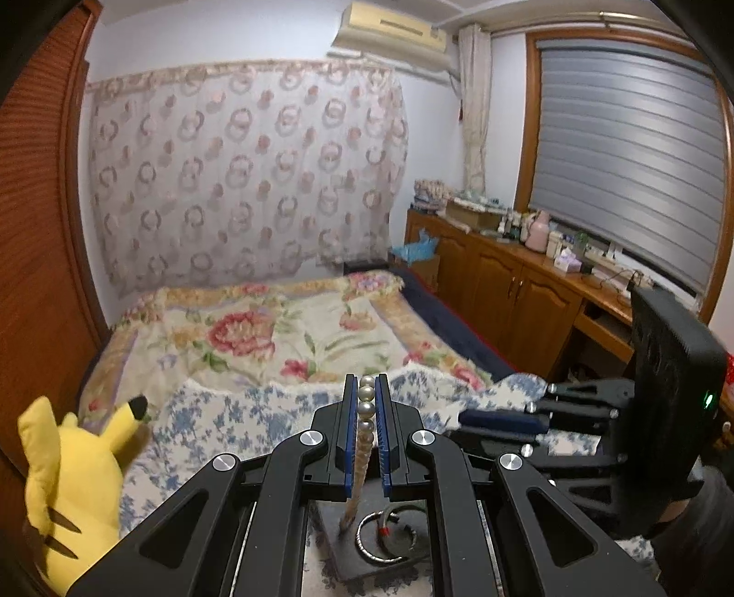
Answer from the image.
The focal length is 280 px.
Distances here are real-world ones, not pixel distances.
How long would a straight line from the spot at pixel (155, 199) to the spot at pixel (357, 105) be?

That's roughly 1.51 m.

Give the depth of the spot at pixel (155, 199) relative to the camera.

It's about 1.34 m away.

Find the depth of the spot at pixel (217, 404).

About 0.57 m.

